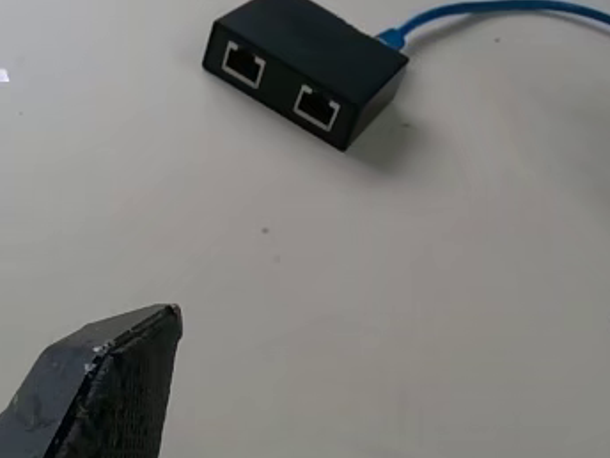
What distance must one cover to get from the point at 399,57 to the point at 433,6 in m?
0.086

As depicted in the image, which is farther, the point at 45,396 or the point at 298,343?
the point at 298,343

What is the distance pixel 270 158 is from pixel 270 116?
0.068 ft

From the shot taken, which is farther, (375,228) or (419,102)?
(419,102)

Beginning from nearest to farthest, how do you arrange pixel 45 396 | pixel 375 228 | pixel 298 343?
pixel 45 396 → pixel 298 343 → pixel 375 228

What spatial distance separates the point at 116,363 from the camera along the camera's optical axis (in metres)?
0.076

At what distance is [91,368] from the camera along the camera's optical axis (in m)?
0.073

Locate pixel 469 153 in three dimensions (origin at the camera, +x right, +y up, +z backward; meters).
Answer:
(0.059, 0.027, -0.252)

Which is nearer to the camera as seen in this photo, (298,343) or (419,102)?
(298,343)

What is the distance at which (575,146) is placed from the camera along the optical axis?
27.9 cm

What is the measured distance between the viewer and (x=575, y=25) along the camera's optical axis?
0.365 meters

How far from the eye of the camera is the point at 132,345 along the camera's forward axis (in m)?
0.081

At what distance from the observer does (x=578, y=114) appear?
299mm

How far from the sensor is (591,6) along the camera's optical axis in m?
0.390

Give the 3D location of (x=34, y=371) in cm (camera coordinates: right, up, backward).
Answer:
(-2.9, -1.5, -7.4)

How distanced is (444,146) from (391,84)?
29 millimetres

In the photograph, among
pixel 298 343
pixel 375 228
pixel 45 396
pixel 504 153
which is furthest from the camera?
pixel 504 153

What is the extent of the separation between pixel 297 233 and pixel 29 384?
12.7 cm

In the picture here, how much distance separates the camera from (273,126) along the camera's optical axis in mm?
225

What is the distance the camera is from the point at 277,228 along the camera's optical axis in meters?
0.194

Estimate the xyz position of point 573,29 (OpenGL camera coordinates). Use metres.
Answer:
(0.138, 0.103, -0.361)

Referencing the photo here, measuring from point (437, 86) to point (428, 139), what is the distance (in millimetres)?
37

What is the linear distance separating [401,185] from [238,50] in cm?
6.8
